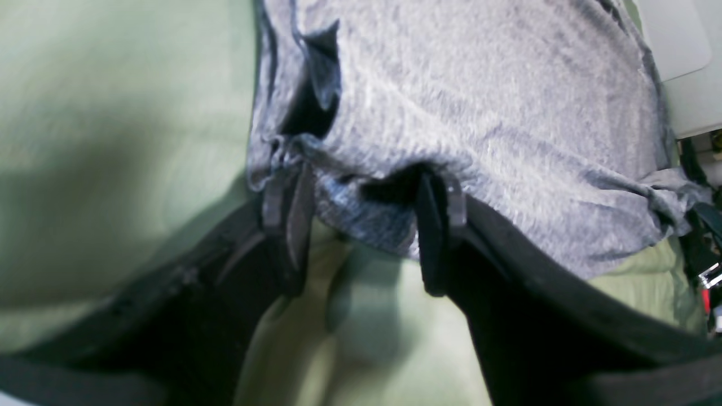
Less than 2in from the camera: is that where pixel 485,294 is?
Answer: no
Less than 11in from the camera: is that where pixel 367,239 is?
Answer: yes
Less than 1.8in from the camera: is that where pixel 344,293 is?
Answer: no
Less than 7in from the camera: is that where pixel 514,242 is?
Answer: yes
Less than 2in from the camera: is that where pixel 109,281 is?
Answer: no
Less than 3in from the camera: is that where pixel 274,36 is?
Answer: no
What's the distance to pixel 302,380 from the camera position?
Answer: 4.1in.
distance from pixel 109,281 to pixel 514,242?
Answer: Looks like 4.1in.
